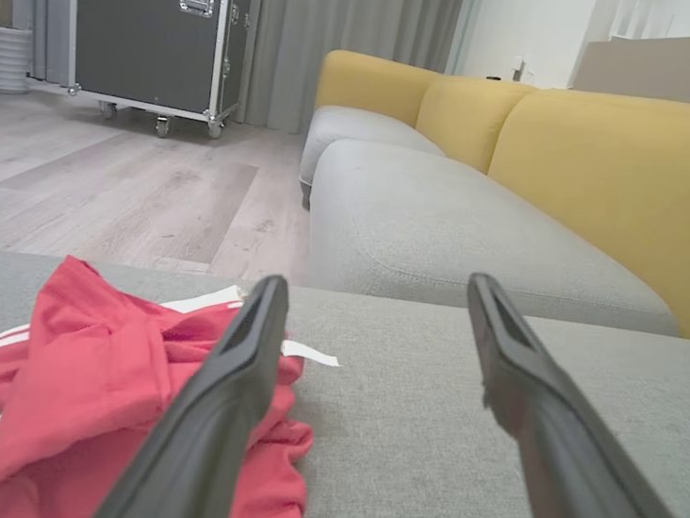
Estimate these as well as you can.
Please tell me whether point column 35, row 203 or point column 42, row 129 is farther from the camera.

point column 42, row 129

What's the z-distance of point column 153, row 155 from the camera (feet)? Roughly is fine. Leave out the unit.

7

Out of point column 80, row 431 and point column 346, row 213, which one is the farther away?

point column 346, row 213

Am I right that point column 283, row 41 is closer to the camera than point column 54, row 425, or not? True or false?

False.

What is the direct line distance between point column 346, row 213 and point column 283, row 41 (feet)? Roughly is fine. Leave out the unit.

10

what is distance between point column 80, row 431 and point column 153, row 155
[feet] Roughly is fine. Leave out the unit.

7

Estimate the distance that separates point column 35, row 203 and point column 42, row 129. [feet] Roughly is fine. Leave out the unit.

3

